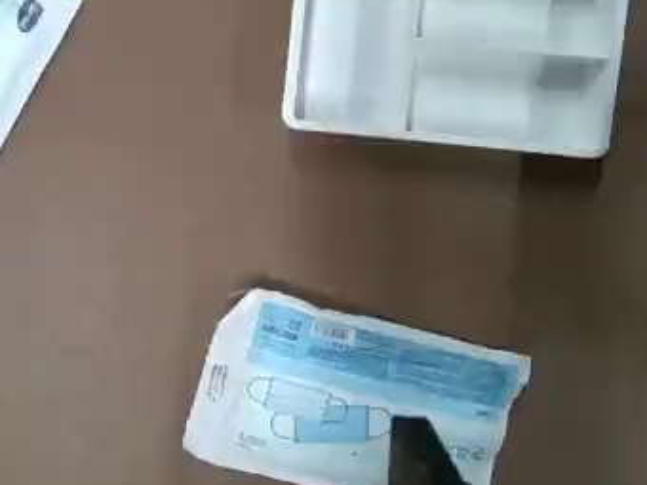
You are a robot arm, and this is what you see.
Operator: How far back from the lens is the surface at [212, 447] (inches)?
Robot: The surface at [212, 447] sits about 23.0in away.
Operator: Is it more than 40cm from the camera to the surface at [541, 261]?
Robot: Yes
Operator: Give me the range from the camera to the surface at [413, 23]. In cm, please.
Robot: Roughly 55.5cm from the viewpoint.
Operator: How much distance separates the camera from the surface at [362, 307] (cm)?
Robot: Estimated at 58.9cm.
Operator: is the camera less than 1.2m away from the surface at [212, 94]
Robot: Yes
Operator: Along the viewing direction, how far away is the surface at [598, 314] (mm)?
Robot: Maybe 614mm.
